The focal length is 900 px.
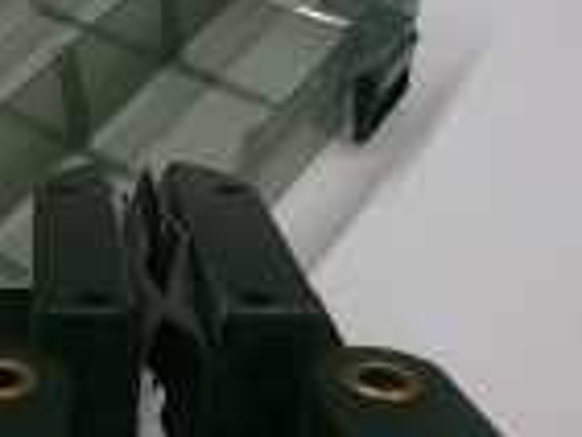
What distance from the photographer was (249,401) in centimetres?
8.6

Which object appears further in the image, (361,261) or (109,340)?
(361,261)

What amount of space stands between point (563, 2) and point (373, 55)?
10.0 centimetres

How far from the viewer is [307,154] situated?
27.2cm

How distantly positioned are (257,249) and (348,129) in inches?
7.73

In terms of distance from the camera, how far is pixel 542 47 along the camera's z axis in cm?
31.9

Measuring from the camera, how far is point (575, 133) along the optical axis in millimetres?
294

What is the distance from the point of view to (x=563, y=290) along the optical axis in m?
0.25

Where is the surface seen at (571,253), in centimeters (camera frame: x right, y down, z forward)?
(7.2, 1.0, 26.3)

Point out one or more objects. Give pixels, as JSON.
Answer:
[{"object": "box", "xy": [26, 55]}]

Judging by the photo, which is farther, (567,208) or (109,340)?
(567,208)

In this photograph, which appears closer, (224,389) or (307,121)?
(224,389)

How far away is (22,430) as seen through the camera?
0.222 ft

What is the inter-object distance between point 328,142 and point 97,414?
20.4cm

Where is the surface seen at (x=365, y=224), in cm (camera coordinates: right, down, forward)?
(1.9, 0.2, 26.6)

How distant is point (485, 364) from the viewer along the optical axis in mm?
238

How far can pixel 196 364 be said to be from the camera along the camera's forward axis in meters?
0.09

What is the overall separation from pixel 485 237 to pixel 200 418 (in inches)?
7.41
